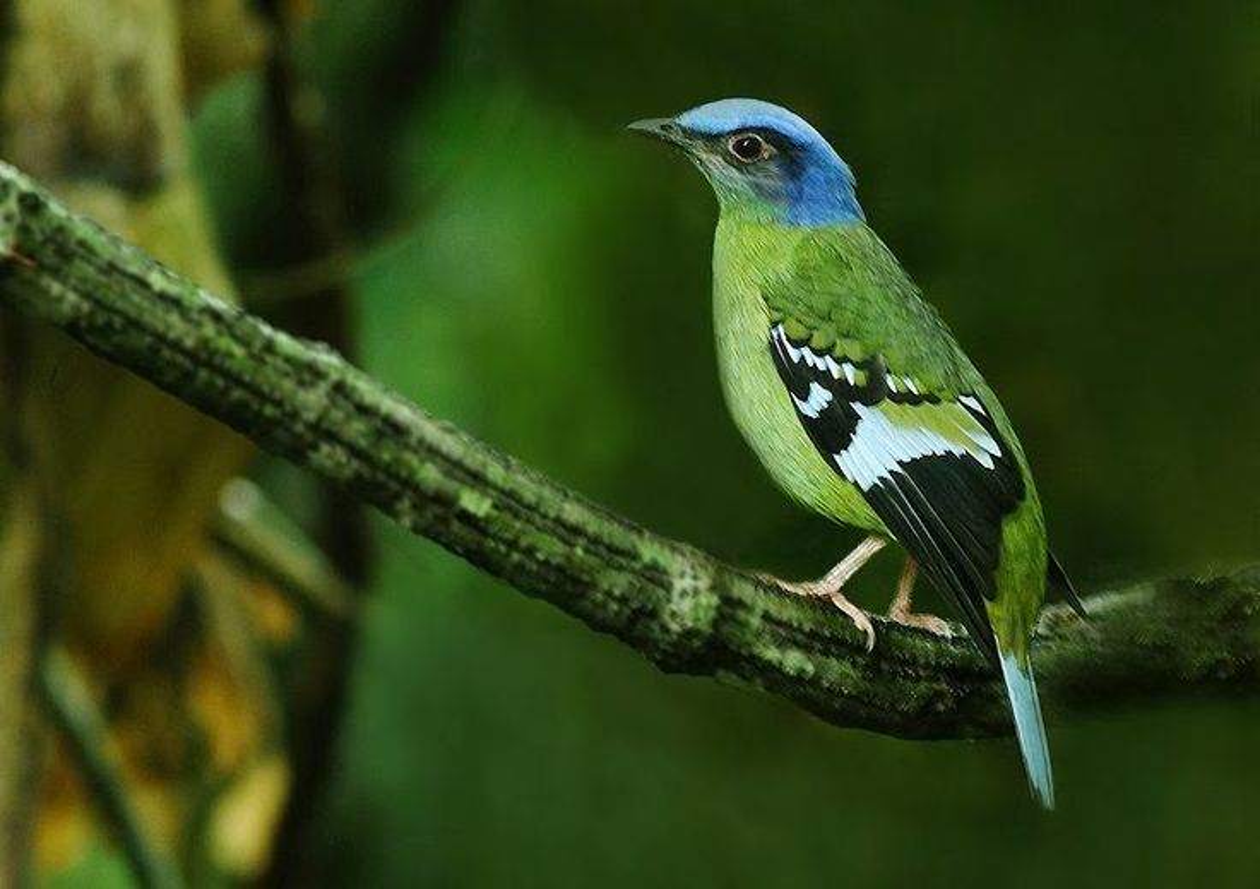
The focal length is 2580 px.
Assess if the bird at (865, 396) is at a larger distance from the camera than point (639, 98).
no

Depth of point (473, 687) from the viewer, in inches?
The depth at point (473, 687) is 38.0 inches.

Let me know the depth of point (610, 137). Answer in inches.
The camera's distance to point (610, 137) comes out to 37.0 inches.

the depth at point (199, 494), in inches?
From the viewpoint of this photo, point (199, 494) is 34.2 inches away.

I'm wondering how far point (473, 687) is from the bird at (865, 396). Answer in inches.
The bird at (865, 396) and point (473, 687) sit about 11.5 inches from each other.

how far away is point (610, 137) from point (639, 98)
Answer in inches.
Measured in 3D, the distance from point (639, 98) to point (610, 137) is 1.2 inches.

